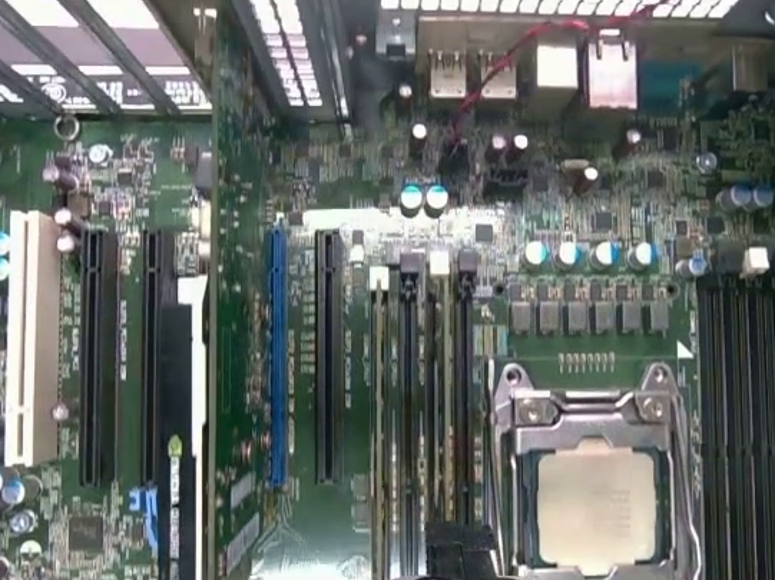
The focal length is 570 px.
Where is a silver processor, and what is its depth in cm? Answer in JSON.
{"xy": [590, 507], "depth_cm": 20.3}
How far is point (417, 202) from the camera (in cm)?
20.5
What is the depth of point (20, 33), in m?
0.155
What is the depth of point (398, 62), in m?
0.199
